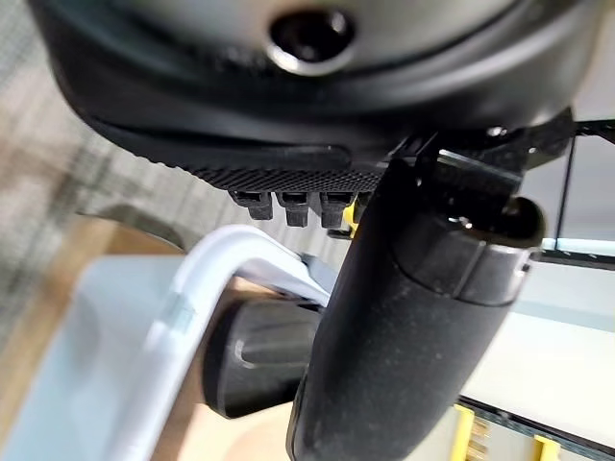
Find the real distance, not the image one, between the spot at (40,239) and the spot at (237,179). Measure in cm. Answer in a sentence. The distance is about 58.0 cm.
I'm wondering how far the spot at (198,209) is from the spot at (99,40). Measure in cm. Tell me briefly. Roughly 69.5 cm in a straight line.
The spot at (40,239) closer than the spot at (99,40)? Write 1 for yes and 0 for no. 0
